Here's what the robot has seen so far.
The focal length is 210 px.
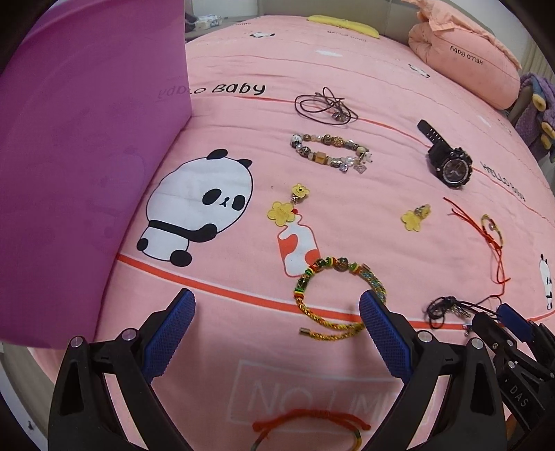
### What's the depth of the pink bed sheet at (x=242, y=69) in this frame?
Around 306 millimeters

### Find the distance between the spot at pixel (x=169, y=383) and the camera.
Around 101 millimeters

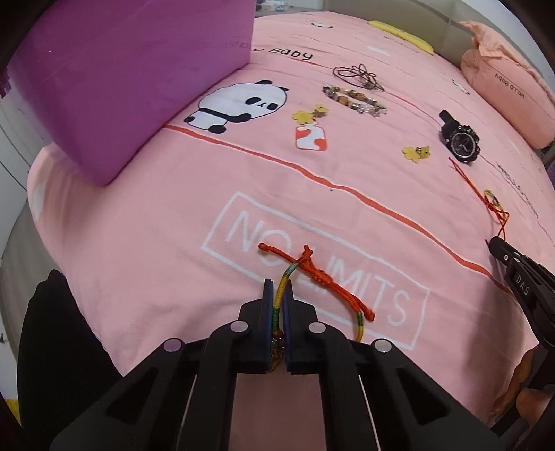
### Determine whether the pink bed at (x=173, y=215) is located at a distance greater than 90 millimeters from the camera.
Yes

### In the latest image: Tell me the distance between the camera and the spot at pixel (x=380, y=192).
Around 149 millimeters

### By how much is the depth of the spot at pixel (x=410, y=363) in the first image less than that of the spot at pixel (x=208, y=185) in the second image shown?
90 millimeters

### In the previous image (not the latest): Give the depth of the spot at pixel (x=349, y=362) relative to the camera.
Around 111 millimeters

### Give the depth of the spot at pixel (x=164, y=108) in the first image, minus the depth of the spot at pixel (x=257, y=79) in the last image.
-64 millimeters

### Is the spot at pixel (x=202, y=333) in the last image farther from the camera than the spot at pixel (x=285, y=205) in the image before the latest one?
No

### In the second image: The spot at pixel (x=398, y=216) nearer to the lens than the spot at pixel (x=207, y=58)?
Yes

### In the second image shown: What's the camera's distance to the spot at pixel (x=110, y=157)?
Around 131 millimeters

